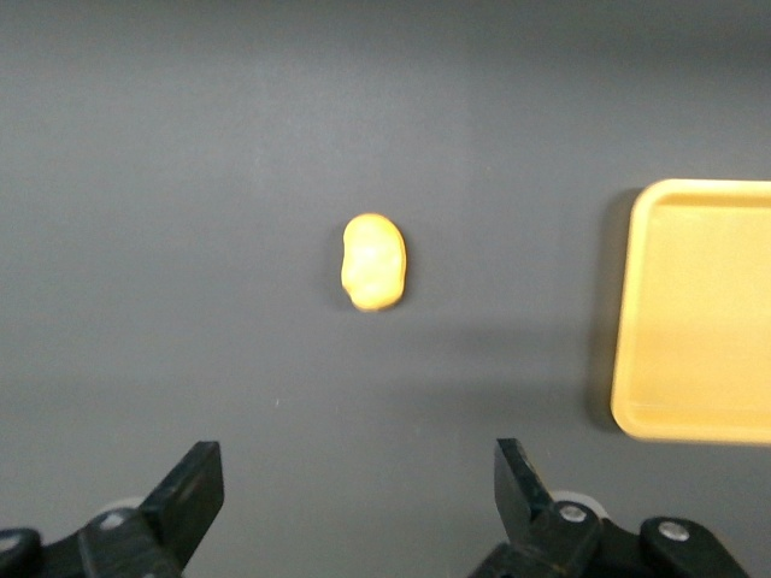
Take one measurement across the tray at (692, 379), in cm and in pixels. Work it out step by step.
Real size ≈ 26.2 cm
Edges: (691, 181), (691, 440)
Size in the image = 440 − 181 = 259 px
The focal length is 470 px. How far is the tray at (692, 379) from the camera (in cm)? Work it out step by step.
Distance from the camera = focal length × real size ÷ size in the image = 470 × 26.2 ÷ 259 = 47.5 cm
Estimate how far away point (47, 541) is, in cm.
55.8
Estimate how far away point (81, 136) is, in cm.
48.1
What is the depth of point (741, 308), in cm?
47.6
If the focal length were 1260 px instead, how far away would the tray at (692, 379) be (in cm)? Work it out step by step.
Distance from the camera = focal length × real size ÷ size in the image = 1260 × 26.2 ÷ 259 = 127.5 cm
